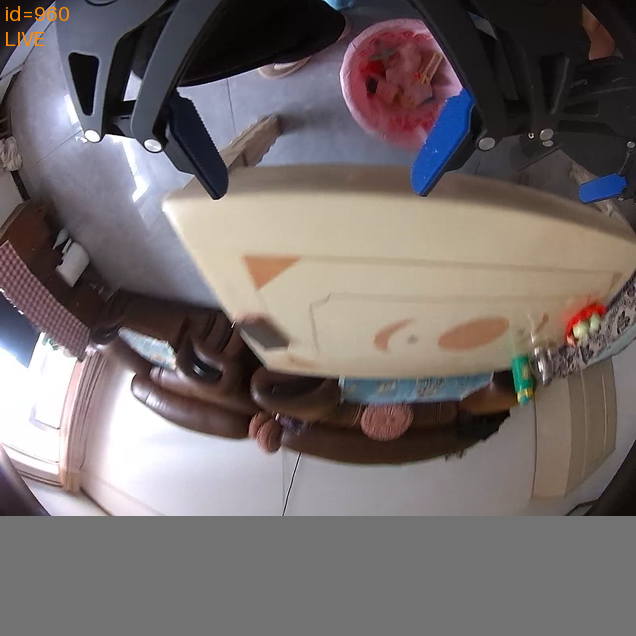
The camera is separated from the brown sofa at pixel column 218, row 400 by 1.3 metres.
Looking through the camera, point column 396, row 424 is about 1.3 metres away.
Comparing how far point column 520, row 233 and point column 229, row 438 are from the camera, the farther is point column 229, row 438.
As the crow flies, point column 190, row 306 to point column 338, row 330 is 1.4 metres.
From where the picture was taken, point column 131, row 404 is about 1.7 metres away.
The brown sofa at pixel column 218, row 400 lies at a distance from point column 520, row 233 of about 1.7 metres.
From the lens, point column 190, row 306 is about 1.5 metres away.
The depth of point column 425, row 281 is 0.4 metres.
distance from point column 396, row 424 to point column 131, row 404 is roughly 2.6 metres
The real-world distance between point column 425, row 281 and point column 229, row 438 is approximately 2.1 metres.
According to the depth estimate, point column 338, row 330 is 0.6 metres from the camera.
